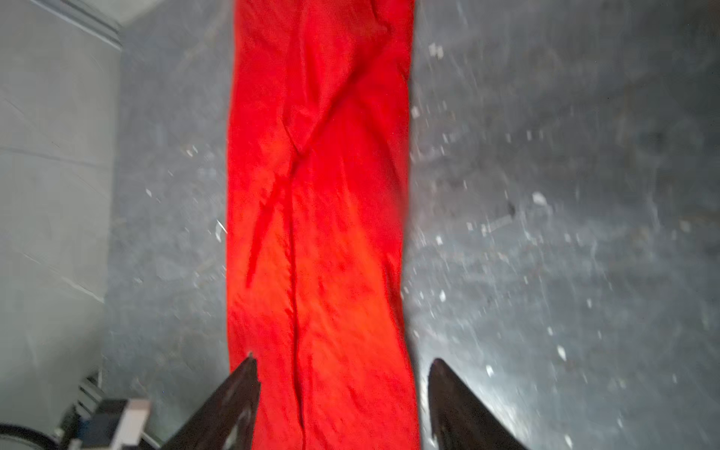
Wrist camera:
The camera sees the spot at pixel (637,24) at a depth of 17.0 centimetres.
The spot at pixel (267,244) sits 30.9 centimetres from the camera.
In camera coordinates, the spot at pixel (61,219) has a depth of 51.4 centimetres.
